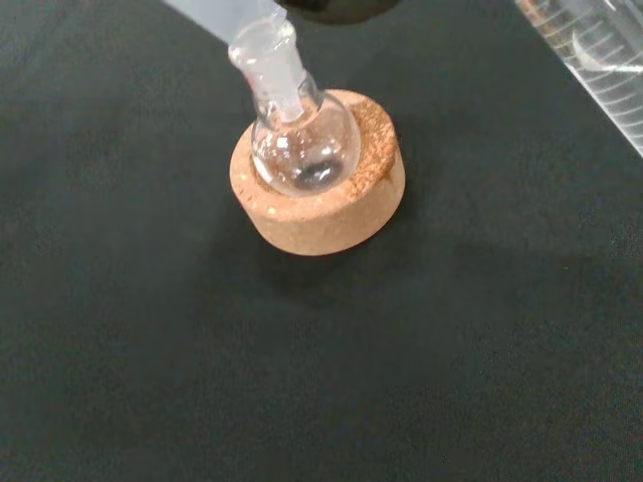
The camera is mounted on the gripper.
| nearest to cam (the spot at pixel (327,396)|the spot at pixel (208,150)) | the spot at pixel (327,396) |
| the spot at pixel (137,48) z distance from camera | 0.417 meters |
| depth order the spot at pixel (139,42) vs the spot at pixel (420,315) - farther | the spot at pixel (139,42) |
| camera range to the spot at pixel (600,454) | 0.205 meters |
